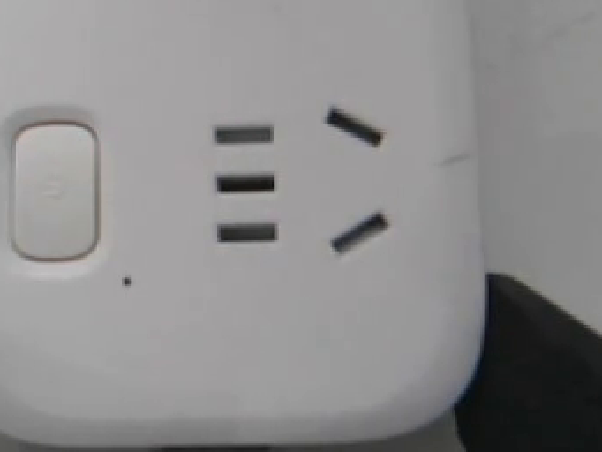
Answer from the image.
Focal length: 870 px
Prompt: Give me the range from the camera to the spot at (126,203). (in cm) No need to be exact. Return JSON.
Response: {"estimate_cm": 10}

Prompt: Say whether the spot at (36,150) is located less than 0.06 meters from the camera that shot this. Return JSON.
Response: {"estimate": false}

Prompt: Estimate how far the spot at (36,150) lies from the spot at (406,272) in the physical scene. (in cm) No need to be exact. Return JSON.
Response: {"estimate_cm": 5}

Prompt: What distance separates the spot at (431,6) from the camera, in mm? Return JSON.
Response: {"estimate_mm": 107}

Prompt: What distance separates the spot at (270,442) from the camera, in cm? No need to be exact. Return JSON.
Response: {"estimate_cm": 10}

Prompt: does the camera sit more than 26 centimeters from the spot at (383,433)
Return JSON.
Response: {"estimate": false}

